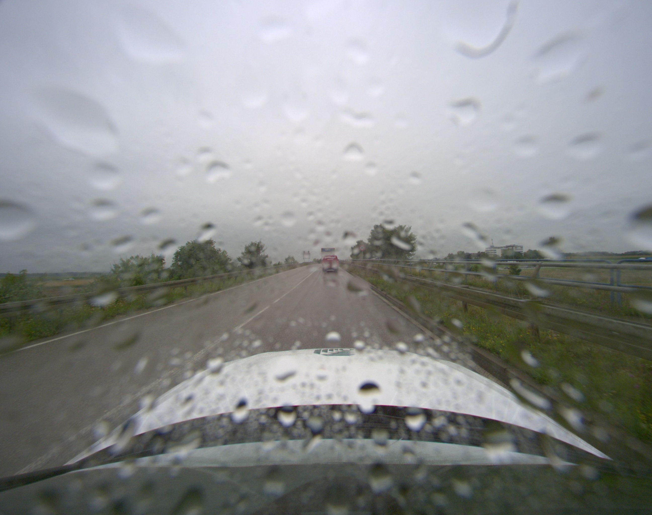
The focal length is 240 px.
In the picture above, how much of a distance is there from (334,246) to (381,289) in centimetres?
3458

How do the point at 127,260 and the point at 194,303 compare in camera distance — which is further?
the point at 127,260

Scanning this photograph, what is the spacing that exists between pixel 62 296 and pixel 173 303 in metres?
3.07

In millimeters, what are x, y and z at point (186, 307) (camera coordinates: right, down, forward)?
(-4821, 1707, 8134)

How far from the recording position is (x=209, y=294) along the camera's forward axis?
1146 cm

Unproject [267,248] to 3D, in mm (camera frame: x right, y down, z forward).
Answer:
(-9965, -1141, 38616)

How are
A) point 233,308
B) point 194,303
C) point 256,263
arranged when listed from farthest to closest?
point 256,263 > point 194,303 > point 233,308

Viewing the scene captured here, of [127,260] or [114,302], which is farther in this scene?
[127,260]

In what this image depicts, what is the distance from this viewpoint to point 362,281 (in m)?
15.4

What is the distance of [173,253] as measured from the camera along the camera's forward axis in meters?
20.5

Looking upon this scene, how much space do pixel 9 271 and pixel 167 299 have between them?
7341 millimetres

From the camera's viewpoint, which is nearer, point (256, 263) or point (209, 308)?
point (209, 308)

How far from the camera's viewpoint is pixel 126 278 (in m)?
15.1

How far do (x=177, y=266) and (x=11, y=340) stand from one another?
684 inches

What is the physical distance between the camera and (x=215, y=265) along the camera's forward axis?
68.2 ft

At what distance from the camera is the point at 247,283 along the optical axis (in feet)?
52.8

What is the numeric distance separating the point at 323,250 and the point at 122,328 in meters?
39.7

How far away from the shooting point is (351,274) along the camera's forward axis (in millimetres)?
22915

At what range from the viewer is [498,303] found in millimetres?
4246

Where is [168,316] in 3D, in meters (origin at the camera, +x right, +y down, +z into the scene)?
(-4.57, 1.68, 6.87)

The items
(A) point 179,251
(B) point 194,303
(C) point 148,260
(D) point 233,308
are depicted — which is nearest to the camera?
(D) point 233,308

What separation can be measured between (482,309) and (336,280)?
21687 millimetres

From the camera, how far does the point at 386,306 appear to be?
24.3ft
